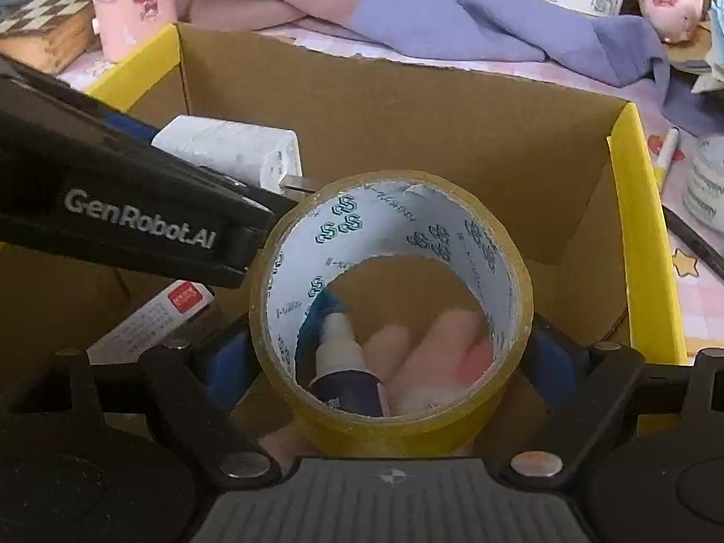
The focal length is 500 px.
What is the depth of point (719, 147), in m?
0.337
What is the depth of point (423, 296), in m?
0.271
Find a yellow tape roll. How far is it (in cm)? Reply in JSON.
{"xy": [378, 214], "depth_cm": 14.5}
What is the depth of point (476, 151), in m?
0.248
